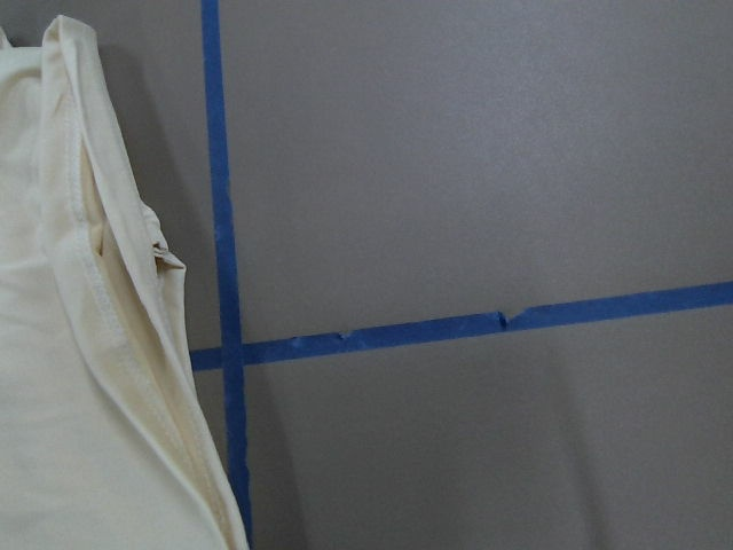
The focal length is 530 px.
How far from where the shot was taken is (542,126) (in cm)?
26.1

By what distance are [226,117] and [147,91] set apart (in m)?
0.051

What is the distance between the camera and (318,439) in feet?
0.786

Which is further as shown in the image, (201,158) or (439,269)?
(201,158)

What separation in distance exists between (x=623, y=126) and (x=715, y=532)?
0.182 m

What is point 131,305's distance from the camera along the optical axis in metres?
0.251

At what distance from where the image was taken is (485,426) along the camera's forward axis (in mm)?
233

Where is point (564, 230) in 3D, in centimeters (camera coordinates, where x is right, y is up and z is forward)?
(9.2, 2.0, 24.9)

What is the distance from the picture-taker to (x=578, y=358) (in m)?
0.235

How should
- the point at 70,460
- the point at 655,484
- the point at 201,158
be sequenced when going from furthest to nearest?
the point at 201,158 → the point at 70,460 → the point at 655,484

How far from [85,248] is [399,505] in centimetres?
18.9

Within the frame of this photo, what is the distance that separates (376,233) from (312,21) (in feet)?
0.416

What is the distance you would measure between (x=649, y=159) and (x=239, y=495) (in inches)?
9.70

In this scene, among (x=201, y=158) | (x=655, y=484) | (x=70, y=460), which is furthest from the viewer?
(x=201, y=158)

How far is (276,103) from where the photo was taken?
0.919 feet

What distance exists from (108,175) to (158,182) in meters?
0.025

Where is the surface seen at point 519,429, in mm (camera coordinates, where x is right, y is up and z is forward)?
(66, -68, 231)

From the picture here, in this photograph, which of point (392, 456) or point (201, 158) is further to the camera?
point (201, 158)

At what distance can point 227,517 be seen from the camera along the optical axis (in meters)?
0.223

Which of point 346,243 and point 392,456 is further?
point 346,243

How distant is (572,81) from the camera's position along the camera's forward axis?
26.5 centimetres

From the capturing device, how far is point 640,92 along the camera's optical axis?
0.851ft

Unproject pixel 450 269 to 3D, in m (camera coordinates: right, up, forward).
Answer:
(0.039, 0.002, 0.250)
